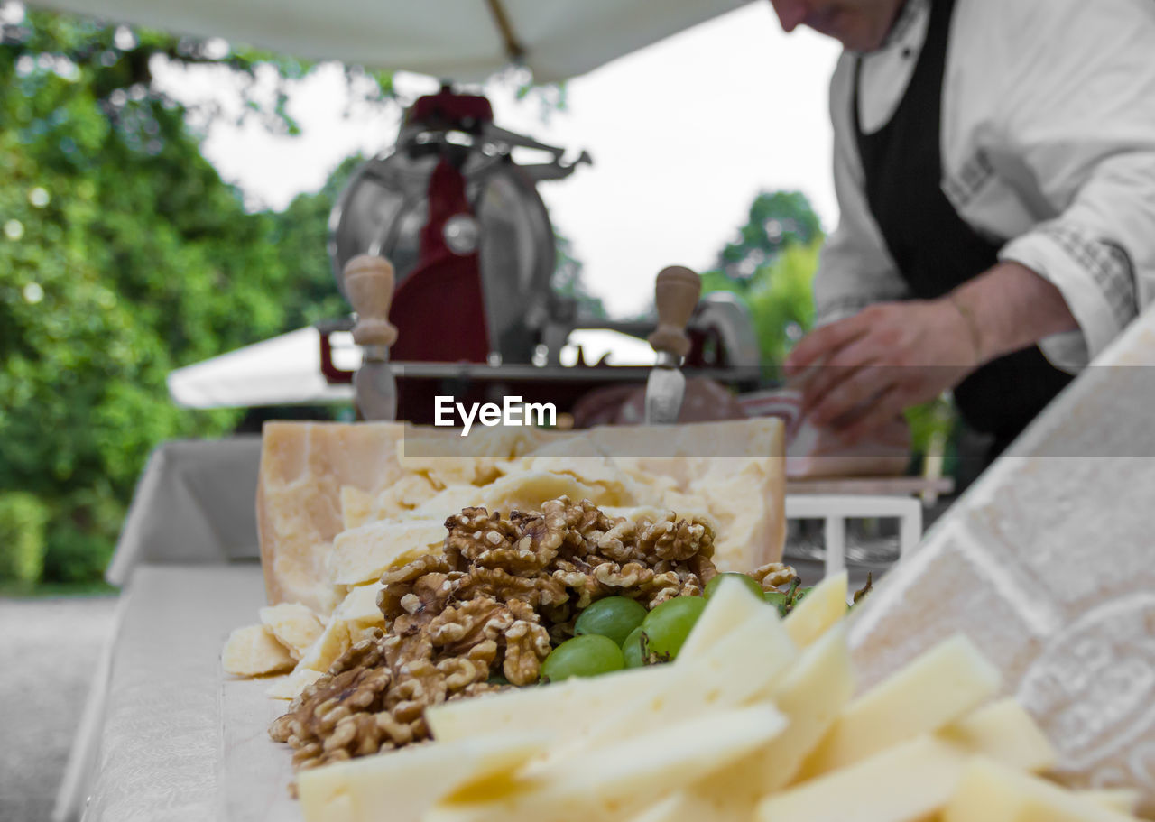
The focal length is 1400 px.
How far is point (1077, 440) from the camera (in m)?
0.719
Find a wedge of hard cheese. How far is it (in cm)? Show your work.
Pixel: (498, 479)
Edges: (258, 507), (780, 470)
Apparent span = √((780 - 258)² + (507 - 470)²) = 523 px
Physical span ≈ 39.8 cm
Distance from the camera = focal length × physical span / apparent span = 1400 × 39.8 / 523 = 106.5 cm
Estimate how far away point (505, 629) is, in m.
0.826
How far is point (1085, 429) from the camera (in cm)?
71.9
